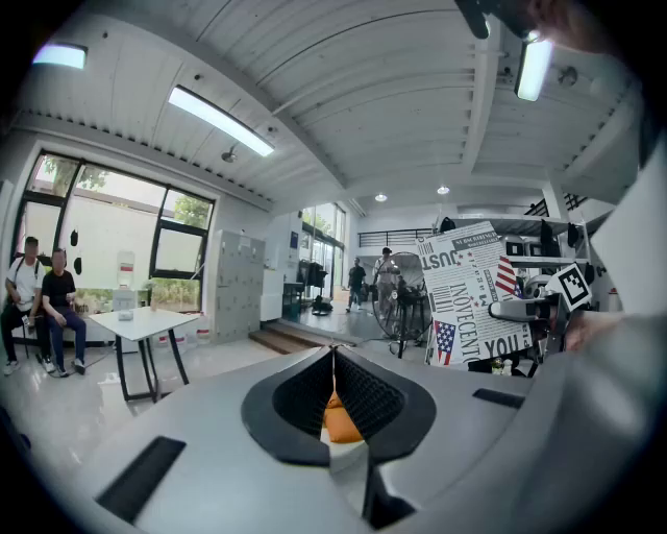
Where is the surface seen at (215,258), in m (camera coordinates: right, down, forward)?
(-1.959, -0.181, 2.272)

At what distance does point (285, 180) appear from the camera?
8.829 feet

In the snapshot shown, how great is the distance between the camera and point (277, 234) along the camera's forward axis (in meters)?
3.88

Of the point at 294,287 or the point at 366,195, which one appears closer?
the point at 366,195

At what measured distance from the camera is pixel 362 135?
1.61 meters

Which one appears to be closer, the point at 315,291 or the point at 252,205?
the point at 252,205

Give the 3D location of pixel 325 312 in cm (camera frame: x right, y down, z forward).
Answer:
(-19.8, 118.3, 420.1)

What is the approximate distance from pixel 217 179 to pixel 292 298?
3.30 metres

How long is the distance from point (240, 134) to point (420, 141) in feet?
6.99

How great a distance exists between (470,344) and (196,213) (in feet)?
12.52

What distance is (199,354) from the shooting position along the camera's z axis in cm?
170.8

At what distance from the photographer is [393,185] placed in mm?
2270

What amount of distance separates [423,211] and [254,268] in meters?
6.86

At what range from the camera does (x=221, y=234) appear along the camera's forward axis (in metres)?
2.25

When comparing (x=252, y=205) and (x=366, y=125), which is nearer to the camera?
(x=366, y=125)

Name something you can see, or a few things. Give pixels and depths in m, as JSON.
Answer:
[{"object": "book", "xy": [468, 297], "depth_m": 0.228}]

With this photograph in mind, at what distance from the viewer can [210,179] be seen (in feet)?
7.24

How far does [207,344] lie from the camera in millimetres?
2043
